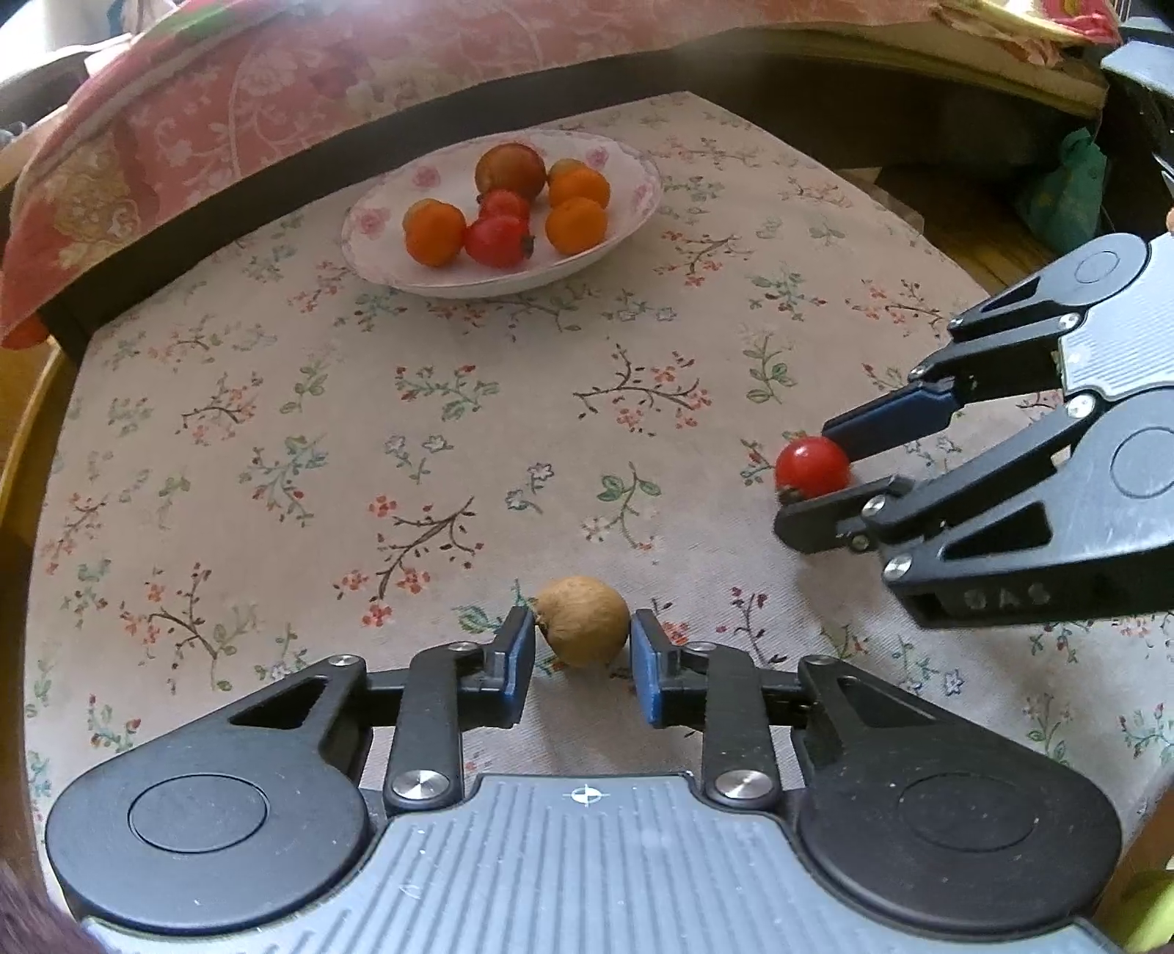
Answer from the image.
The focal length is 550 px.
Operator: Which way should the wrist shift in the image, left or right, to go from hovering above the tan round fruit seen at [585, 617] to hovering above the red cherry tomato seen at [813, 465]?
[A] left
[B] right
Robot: [B] right
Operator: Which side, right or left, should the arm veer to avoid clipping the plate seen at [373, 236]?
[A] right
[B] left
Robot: [A] right
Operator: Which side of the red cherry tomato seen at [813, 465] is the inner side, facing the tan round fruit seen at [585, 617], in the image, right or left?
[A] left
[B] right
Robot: [A] left
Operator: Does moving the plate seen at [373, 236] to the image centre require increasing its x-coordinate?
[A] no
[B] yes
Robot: [B] yes
